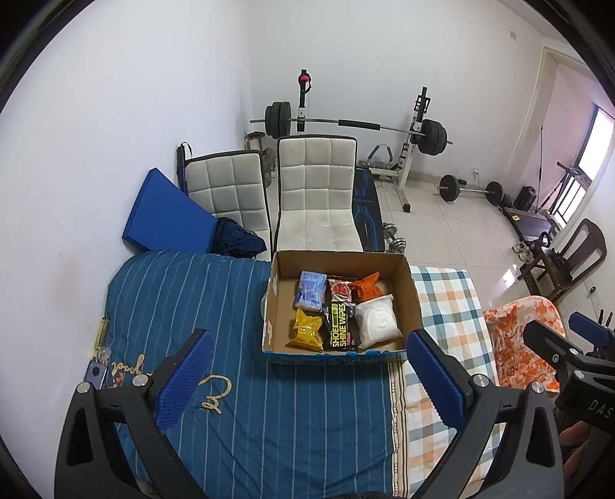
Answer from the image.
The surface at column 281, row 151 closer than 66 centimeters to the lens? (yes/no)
no
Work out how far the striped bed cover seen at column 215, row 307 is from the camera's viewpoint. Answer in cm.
59.1 centimeters
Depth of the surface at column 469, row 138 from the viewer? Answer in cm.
184.4 centimeters
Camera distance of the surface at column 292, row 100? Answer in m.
1.765 meters
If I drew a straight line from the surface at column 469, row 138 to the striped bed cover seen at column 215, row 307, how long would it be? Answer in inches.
107.9 inches
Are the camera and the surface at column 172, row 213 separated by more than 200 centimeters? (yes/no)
no
